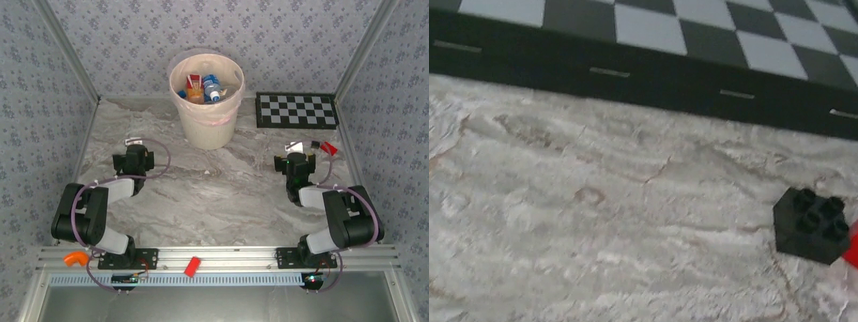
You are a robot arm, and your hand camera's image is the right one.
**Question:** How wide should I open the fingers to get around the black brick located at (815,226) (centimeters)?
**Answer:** 3.9 centimeters

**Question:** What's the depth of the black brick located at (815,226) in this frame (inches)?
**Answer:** 8.2 inches

